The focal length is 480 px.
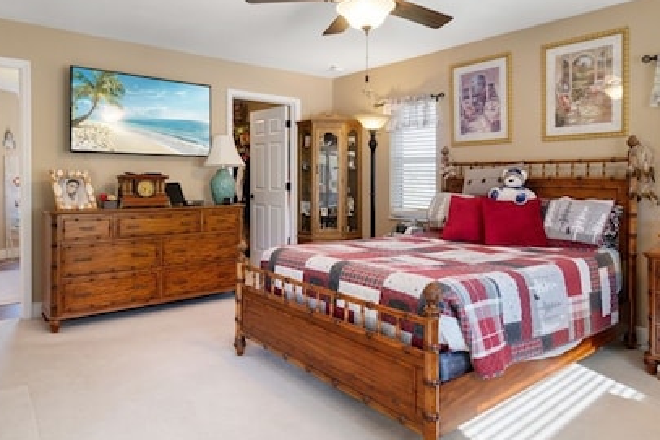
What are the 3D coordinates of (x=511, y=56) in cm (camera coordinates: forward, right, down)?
(437, 171, -155)

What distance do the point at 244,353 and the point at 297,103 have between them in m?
3.52

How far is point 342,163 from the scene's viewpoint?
579 centimetres

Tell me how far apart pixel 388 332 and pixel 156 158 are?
3.56m

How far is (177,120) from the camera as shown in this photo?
5.04 meters

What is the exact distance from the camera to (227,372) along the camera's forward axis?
3.20 metres

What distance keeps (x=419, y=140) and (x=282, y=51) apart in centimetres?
180

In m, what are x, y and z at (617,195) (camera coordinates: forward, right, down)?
(3.69, 2.25, -0.20)

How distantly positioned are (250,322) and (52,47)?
3181mm

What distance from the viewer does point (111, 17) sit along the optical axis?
402 cm

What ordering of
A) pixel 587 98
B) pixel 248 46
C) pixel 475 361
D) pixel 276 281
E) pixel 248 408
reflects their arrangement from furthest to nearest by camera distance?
pixel 248 46
pixel 587 98
pixel 276 281
pixel 248 408
pixel 475 361

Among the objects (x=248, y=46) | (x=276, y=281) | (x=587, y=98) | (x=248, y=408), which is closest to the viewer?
(x=248, y=408)

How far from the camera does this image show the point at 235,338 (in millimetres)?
3510

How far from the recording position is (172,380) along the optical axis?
307 cm

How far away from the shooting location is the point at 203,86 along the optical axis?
517cm

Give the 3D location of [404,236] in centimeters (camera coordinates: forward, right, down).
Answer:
(432, 68, 14)

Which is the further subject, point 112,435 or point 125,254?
point 125,254

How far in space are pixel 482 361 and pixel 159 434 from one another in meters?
1.62

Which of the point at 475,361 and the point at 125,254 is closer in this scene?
the point at 475,361

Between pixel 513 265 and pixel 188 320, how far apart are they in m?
2.87

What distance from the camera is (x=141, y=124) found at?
15.8ft

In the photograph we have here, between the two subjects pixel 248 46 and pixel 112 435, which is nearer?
pixel 112 435

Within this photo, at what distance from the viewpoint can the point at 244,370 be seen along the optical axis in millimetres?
3223
